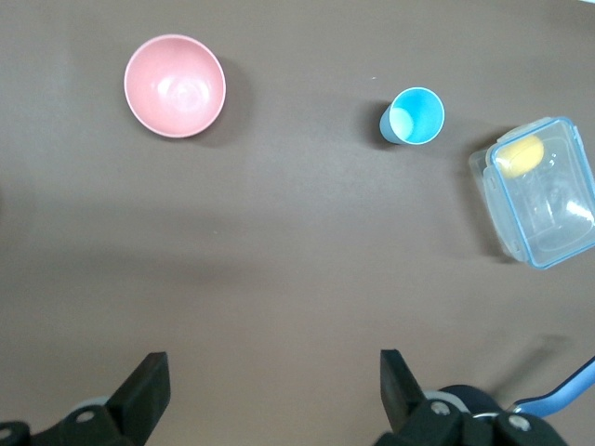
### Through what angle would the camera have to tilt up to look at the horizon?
approx. 83 degrees

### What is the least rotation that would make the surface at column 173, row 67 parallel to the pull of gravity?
approx. 64 degrees

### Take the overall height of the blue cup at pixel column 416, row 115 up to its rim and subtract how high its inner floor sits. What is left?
approx. 6 centimeters

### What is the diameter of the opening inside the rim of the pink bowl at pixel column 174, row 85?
approx. 12 centimeters

